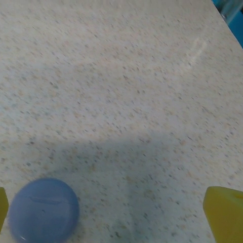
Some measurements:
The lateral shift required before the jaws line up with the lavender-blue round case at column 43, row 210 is 4 cm left.
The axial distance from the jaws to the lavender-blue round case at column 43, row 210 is 3 cm.
